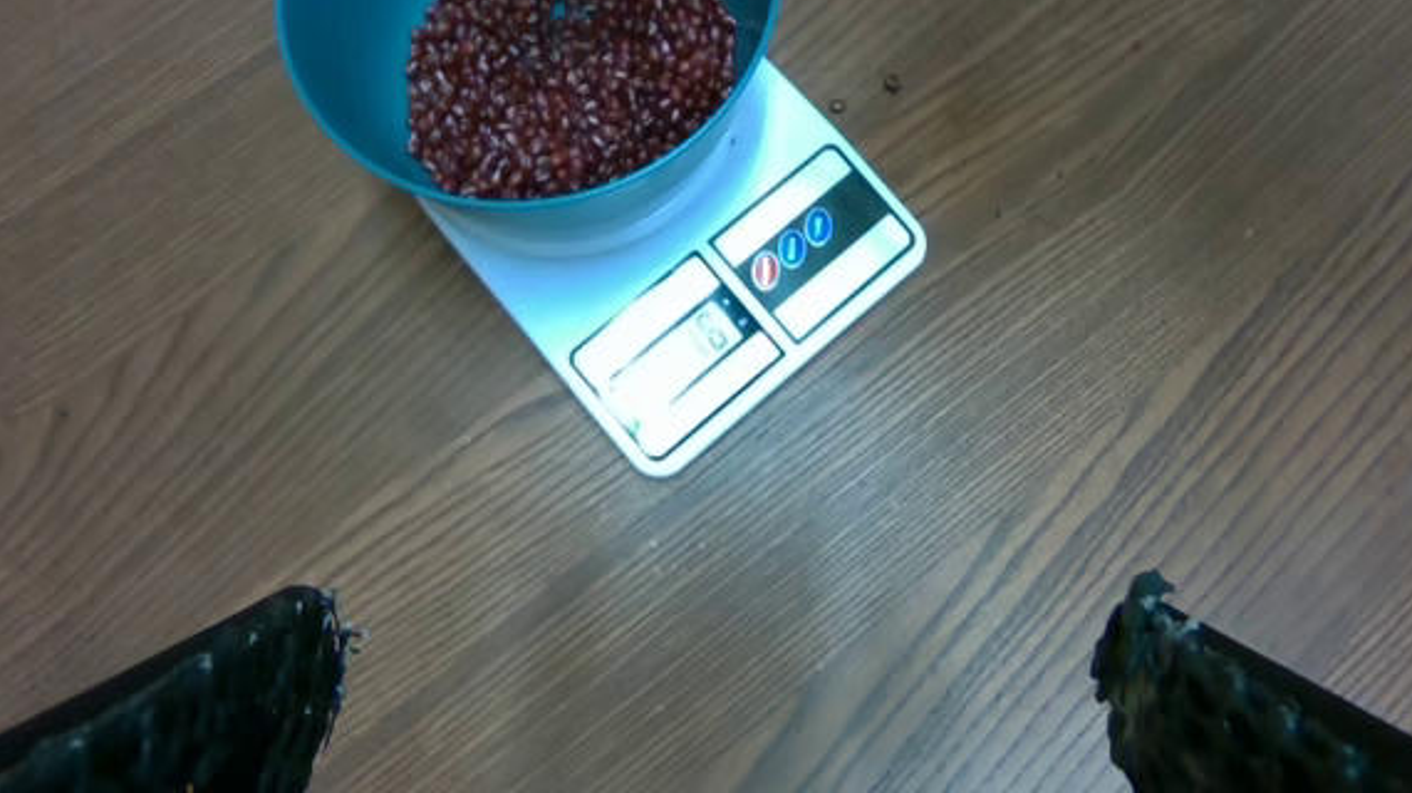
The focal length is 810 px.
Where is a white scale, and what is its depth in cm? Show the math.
Location: (675, 306)
Opposite edges: (537, 348), (821, 116)
Apparent span = sqrt((821 - 537)**2 + (348 - 116)**2) = 367 px
True span ~ 15.3 cm
Distance from the camera = focal length * true span / apparent span = 810 * 15.3 / 367 = 33.8 cm
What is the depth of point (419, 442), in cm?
33.7
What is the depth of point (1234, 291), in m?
0.344
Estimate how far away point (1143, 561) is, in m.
0.320
